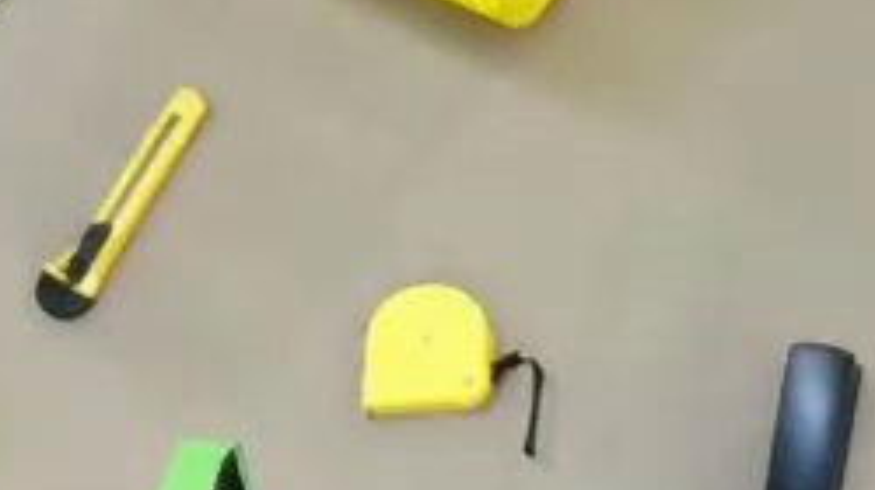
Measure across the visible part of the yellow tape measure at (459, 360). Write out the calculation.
Actual size ≈ 5.4 cm
Edge pixels: (447, 411), (474, 299)
Size in the image = √((474 - 447)² + (411 - 299)²) = 115 px
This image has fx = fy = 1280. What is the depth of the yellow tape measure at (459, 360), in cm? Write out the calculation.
Depth = focal length · actual size / size in the image = 1280 · 5.4 / 115 = 60.1 cm
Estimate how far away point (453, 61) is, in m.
0.671
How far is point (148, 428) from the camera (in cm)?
59.3
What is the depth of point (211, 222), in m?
0.644
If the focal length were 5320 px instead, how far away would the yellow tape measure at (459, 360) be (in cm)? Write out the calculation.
Depth = focal length · actual size / size in the image = 5320 · 5.4 / 115 = 249.8 cm
